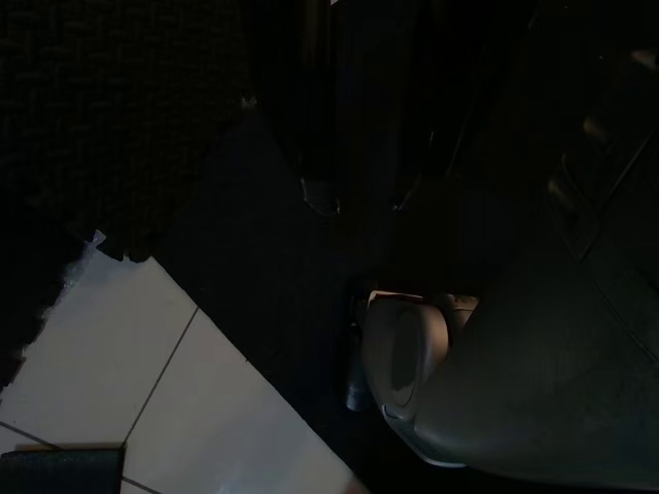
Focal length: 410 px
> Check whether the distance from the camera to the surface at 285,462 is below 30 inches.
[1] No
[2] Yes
2
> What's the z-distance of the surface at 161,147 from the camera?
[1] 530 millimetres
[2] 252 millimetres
1
